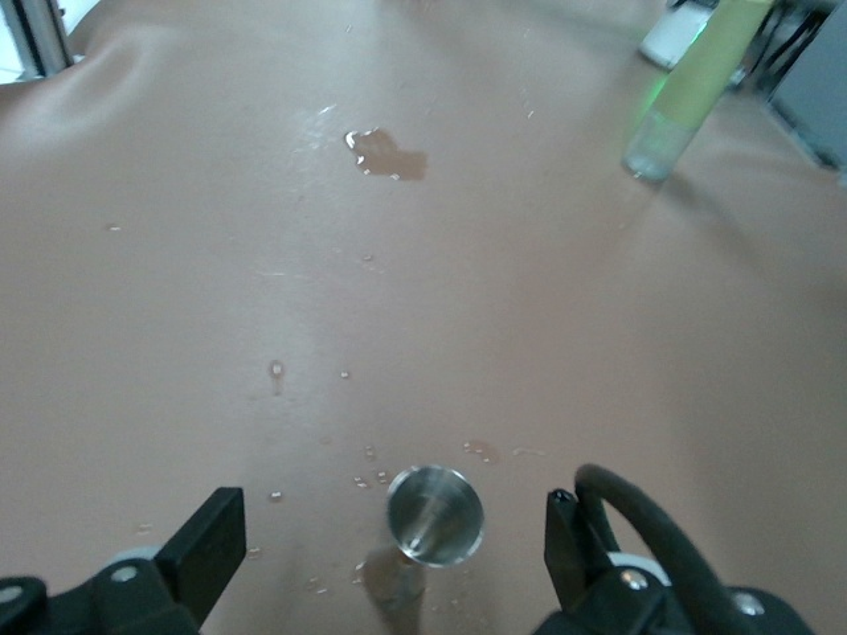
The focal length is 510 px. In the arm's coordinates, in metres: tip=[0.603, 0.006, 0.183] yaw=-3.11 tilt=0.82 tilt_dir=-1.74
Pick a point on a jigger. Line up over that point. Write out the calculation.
Jigger: at (436, 517)
Where the gripper would land: (348, 632)
Offset right in the picture ~ 0.034 m
Offset up in the picture ~ 0.036 m
Picture right, in the arm's axes = (cos(yaw), sin(yaw)) = (cos(-3.11), sin(-3.11)) = (-1.000, -0.032)
Picture up, in the arm's axes = (-sin(yaw), cos(yaw)) = (0.032, -1.000)
Move = offset right * picture right + offset up * picture up = 0.034 * (-1.000, -0.032) + 0.036 * (0.032, -1.000) = (-0.033, -0.037) m
New position = tip + move = (0.603, 0.006) + (-0.033, -0.037) = (0.570, -0.031) m
Length of the move = sqrt((-0.033)**2 + (-0.037)**2) = 0.050 m
Lined up already (within 0.02 m)? 0.050 >= 0.02, so no
